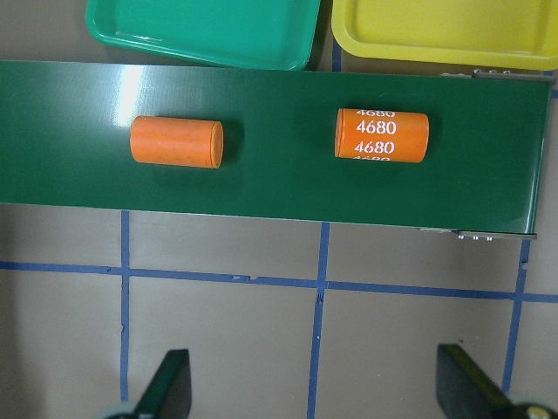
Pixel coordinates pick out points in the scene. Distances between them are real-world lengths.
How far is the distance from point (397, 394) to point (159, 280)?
0.33m

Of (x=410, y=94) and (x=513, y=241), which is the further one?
(x=513, y=241)

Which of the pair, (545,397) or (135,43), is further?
(545,397)

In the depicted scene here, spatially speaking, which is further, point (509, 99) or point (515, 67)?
point (515, 67)

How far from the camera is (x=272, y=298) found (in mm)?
504

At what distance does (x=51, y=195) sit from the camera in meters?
0.43

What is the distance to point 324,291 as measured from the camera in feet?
1.64

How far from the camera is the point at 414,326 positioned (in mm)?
499

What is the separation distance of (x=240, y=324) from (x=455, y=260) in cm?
27.4

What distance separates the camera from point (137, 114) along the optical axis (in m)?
0.42

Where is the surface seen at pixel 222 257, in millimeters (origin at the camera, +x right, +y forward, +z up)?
(-72, 500, -59)

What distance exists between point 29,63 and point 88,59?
0.252 ft

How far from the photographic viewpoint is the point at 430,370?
1.660 ft

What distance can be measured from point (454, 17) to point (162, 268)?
44.9cm

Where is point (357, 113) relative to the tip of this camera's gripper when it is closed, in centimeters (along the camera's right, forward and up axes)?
(5.9, 21.4, 14.6)

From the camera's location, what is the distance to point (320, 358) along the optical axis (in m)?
0.51

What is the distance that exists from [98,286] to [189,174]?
0.21 metres

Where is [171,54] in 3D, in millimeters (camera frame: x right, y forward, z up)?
(-121, 447, 171)

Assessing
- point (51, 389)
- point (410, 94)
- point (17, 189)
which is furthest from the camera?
point (51, 389)

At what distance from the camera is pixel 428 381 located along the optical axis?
508 mm

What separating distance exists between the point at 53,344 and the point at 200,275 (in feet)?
0.72

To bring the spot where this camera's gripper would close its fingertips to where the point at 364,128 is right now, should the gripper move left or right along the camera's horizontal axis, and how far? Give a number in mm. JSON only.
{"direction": "right", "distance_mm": 65}

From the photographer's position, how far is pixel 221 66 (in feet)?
1.48

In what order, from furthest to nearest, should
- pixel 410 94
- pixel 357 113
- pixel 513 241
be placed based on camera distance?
pixel 513 241, pixel 410 94, pixel 357 113

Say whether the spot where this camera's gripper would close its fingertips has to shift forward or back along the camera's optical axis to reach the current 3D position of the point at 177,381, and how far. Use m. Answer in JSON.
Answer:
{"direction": "back", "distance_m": 0.031}

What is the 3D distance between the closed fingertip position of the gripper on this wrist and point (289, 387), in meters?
0.40

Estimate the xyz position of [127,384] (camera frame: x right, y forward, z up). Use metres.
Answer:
(-0.201, 0.531, -0.229)
